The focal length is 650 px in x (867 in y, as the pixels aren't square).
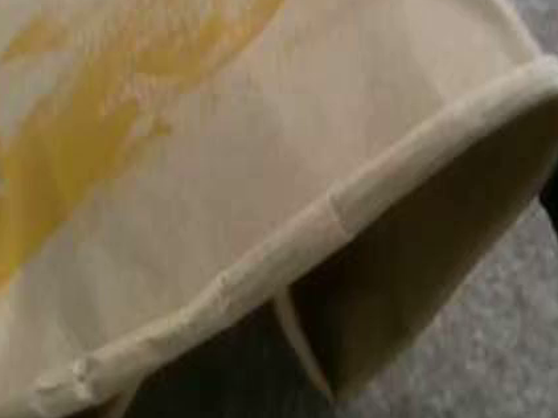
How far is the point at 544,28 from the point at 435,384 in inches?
3.52

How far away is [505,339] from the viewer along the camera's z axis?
158 millimetres

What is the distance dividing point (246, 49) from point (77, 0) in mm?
38

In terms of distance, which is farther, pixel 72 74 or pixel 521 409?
pixel 521 409

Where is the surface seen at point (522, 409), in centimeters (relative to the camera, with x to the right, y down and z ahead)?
(5.2, 3.2, 15.2)

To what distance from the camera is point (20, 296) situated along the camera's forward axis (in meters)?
0.099

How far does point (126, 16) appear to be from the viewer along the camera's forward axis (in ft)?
0.369

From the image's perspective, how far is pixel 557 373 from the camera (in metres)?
0.154

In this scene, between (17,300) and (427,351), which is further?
(427,351)

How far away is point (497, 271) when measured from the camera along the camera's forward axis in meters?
0.166

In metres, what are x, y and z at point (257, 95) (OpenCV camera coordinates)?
(-0.003, -0.013, 0.098)

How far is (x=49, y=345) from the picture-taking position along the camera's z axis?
0.094 m

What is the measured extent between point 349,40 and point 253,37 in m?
0.015

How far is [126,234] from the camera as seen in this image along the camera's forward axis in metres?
0.096

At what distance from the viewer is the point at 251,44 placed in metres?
0.103

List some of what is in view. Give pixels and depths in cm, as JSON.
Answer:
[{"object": "box", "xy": [201, 66], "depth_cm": 10.3}]
